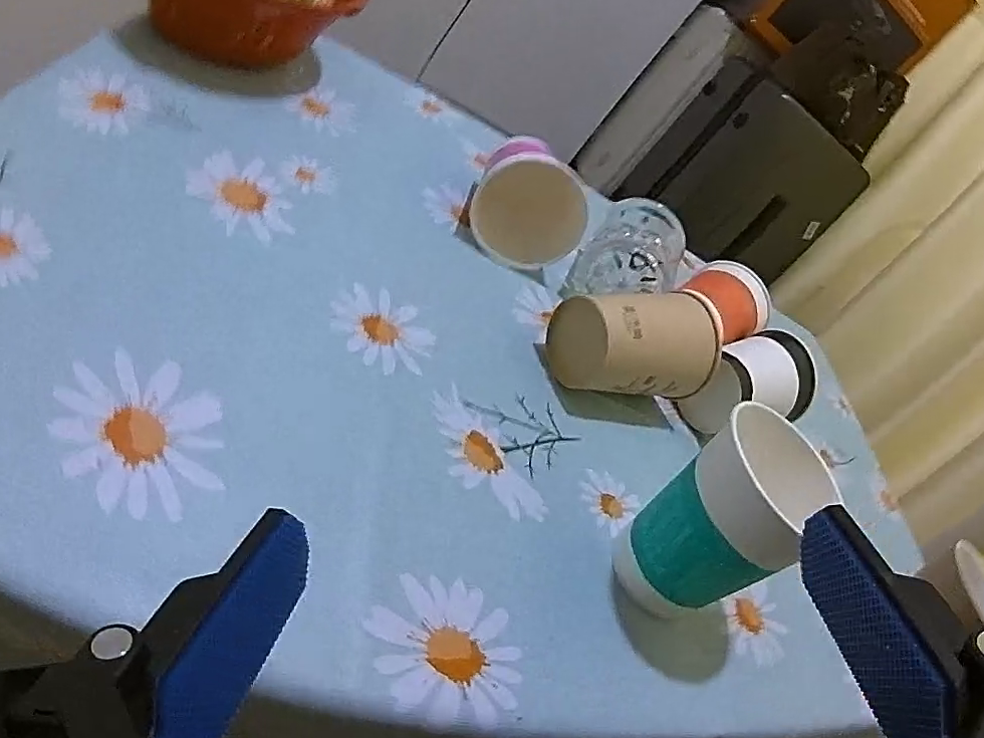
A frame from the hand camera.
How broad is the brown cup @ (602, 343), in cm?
5.5 centimeters
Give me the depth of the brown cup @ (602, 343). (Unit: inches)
12.7 inches
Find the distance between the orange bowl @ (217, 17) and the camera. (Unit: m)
0.306 meters
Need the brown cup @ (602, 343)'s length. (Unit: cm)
10.5 centimeters
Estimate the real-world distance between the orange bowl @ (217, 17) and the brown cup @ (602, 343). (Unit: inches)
12.3 inches
